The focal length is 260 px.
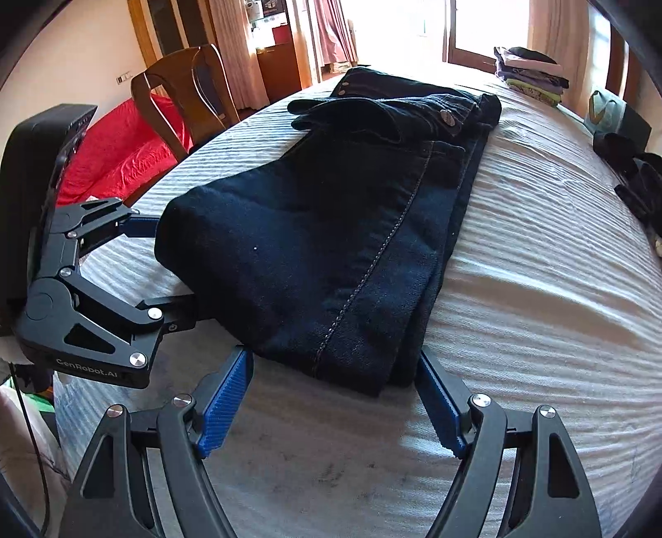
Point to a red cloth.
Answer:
(111,152)

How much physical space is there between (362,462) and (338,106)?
0.890 feet

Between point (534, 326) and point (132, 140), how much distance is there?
1879 mm

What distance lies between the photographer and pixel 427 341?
0.130m

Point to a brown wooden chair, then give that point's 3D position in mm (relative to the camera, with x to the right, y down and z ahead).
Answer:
(186,86), at (-592, -821, 711)

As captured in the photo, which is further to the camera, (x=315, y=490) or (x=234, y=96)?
(x=234, y=96)

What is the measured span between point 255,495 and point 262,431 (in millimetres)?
37

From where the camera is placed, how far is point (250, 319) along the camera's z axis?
0.117 meters

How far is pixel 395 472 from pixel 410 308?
8.0 cm

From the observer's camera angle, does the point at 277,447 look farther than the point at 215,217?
No

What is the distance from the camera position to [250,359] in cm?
11.6

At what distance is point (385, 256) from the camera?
134 mm

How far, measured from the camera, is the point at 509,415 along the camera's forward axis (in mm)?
65

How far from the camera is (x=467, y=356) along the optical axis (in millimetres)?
122

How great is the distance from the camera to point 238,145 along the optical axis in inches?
11.12

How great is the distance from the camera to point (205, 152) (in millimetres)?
290

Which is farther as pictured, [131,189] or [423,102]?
[131,189]

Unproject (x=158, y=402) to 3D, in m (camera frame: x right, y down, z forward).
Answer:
(-0.108, 0.075, 0.125)

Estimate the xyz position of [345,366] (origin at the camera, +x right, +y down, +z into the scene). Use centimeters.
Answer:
(0.7, 3.4, 10.3)
